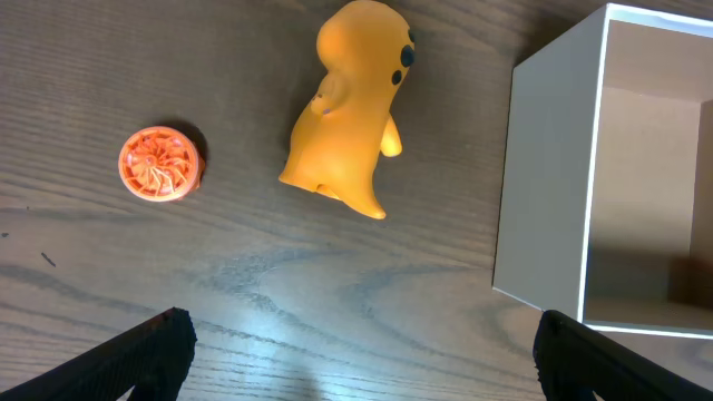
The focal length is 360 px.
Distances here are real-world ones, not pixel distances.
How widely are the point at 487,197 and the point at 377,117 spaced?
13.0cm

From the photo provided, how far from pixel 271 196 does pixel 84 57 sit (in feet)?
0.557

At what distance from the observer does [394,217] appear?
11.48 inches

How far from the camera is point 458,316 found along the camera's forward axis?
29.7cm

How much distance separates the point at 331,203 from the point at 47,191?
0.206m

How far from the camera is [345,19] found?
230mm

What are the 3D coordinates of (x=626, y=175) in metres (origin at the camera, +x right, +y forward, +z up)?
(0.234, 0.315, 0.022)

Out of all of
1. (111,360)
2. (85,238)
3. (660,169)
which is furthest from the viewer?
(660,169)

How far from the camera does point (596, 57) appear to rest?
0.209m

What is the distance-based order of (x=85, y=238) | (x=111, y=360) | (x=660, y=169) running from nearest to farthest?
1. (x=111, y=360)
2. (x=85, y=238)
3. (x=660, y=169)

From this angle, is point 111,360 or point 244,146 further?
point 244,146

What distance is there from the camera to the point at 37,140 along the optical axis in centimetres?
25.9

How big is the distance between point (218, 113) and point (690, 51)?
0.332 meters

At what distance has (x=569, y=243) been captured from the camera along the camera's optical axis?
0.696 feet

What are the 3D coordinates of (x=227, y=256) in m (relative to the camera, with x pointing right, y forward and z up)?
(-0.101, 0.275, -0.042)

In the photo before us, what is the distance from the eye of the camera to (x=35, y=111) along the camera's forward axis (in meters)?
0.259

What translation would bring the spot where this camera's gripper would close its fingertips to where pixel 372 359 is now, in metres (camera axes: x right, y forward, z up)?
(0.011, 0.193, -0.093)

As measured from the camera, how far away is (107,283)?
26.4 centimetres

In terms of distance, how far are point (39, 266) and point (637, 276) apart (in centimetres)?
47.9

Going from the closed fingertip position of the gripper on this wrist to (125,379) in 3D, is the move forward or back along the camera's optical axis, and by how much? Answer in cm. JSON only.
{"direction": "back", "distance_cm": 2.2}

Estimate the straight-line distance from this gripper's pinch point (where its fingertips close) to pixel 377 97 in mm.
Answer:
165

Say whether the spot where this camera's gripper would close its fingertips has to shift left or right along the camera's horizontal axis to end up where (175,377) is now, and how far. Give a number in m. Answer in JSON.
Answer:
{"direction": "left", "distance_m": 0.047}

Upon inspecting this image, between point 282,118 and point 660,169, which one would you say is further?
point 660,169

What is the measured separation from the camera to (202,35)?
0.274 meters

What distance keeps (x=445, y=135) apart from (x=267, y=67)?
15.1cm

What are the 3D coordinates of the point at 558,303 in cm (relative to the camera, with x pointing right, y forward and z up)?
(12.0, 21.8, -6.2)
